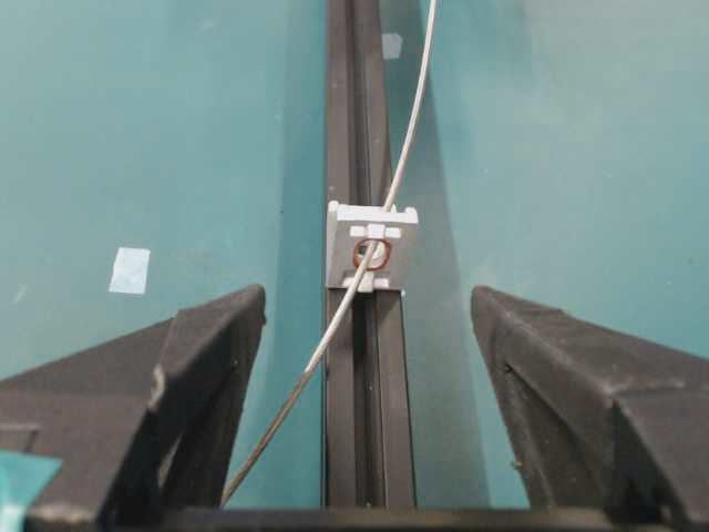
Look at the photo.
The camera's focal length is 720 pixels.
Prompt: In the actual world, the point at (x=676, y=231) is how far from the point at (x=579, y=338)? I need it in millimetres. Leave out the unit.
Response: 181

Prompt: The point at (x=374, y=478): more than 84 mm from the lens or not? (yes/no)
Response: Yes.

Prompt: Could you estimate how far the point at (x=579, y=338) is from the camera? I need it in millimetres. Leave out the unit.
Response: 108

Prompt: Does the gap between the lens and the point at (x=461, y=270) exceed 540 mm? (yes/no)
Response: No.

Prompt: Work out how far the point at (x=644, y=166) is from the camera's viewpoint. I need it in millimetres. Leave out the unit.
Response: 285

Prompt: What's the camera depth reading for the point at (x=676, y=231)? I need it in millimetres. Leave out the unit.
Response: 265

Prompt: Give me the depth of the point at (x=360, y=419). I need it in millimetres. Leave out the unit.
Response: 167

